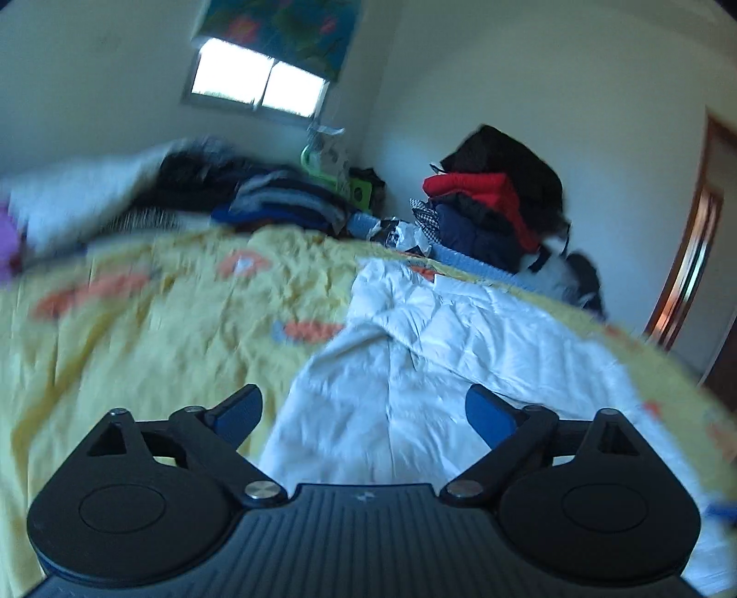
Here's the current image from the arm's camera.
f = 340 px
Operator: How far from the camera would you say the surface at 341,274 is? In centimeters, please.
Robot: 57.9 cm
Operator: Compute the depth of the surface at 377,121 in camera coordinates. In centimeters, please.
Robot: 269.0 cm
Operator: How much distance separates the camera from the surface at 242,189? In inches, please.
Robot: 29.3 in
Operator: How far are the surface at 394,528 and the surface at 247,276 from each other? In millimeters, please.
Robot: 484 mm
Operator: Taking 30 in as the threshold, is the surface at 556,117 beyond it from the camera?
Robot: yes
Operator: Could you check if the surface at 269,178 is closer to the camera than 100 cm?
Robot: yes
